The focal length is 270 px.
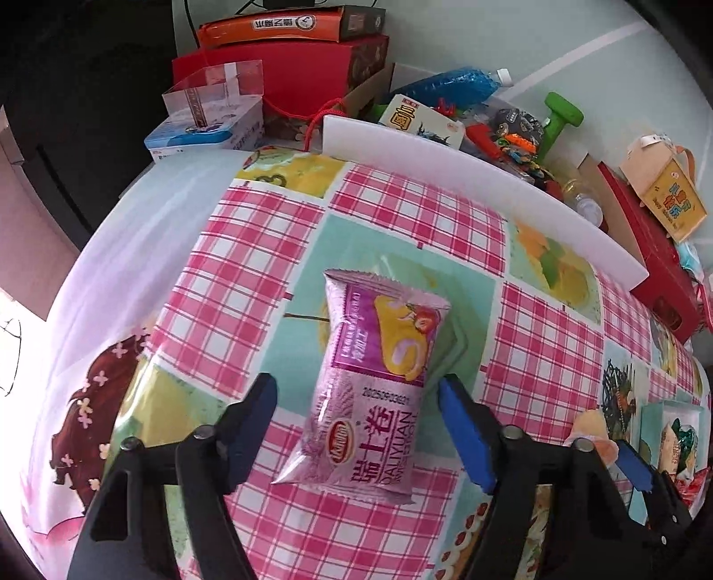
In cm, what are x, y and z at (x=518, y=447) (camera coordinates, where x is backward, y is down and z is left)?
(-6.4, 4.3, -5.0)

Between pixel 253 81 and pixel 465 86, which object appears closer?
pixel 253 81

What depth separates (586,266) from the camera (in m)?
0.19

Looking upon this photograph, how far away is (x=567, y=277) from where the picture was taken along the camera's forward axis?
0.18 meters

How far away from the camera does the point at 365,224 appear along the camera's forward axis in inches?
6.42

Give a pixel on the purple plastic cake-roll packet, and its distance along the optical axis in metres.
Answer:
(374, 388), 0.103 metres

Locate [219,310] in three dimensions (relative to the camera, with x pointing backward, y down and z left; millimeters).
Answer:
(-138, 2, 75)

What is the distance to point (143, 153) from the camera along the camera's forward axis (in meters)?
0.28

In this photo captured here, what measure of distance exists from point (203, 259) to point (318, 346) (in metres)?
0.09

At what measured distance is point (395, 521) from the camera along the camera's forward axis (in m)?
0.11

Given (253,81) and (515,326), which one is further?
(253,81)

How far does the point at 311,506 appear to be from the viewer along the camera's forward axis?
0.359ft

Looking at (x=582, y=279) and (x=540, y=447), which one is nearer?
(x=540, y=447)

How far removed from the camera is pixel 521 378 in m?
0.15

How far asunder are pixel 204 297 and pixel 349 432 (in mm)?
108

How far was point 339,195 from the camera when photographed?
0.17 meters

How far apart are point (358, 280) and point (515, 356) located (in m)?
0.11

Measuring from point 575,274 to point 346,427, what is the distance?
22.3cm
